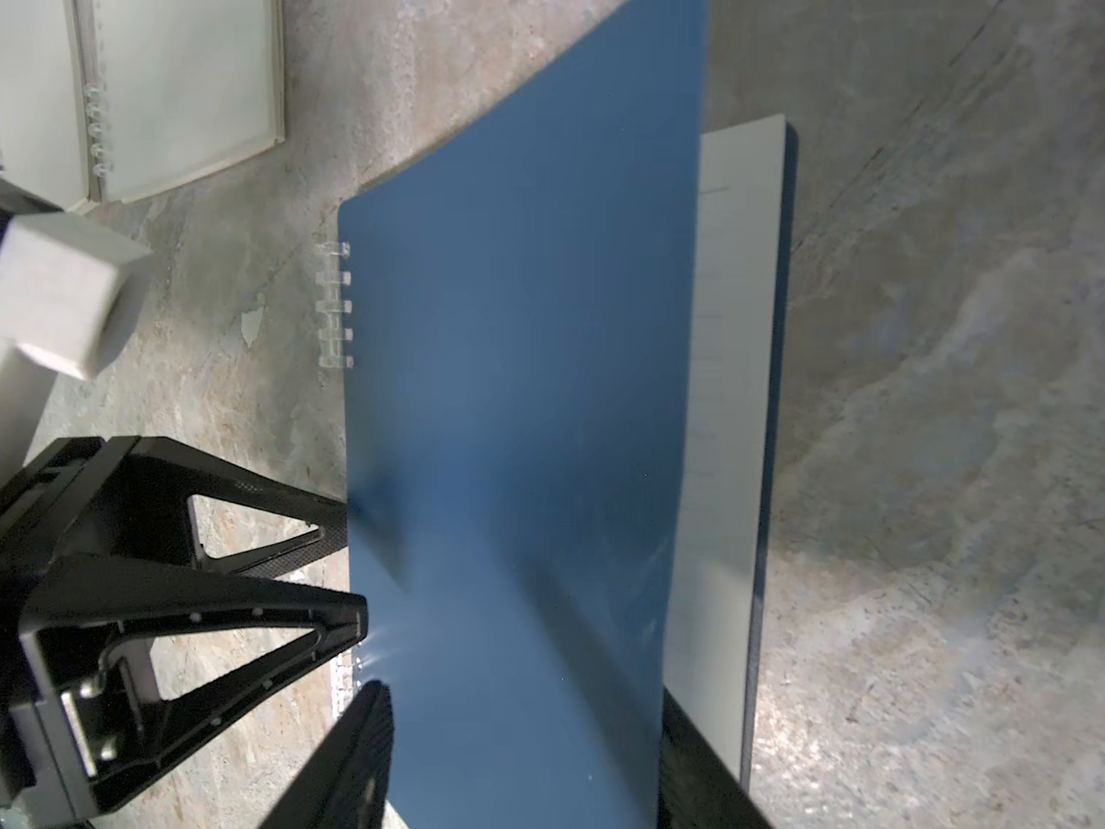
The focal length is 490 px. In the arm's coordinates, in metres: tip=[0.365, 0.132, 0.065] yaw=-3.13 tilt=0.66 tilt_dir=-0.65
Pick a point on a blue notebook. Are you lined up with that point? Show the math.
Blue notebook: pixel (521, 262)
Where the gripper would land, going straight down: (613, 594)
Gap right in the picture ≈ -0.019 m
Gap up in the picture ≈ 0.089 m
Picture right, in the arm's axes = (cos(yaw), sin(yaw)) = (cos(-3.13), sin(-3.13)) = (-1.000, -0.012)
Picture up, in the arm's axes = (-sin(yaw), cos(yaw)) = (0.012, -1.000)
Move = gap right × picture right + gap up × picture up = -0.019 × (-1.000, -0.012) + 0.089 × (0.012, -1.000) = (0.020, -0.089) m
New position = tip + move = (0.365, 0.132) + (0.020, -0.089) = (0.385, 0.043) m
Length of the move = √(0.020² + (-0.089)²) = 0.091 m
Lined up (within 0.02 m)? 0.091 ≥ 0.02, so no
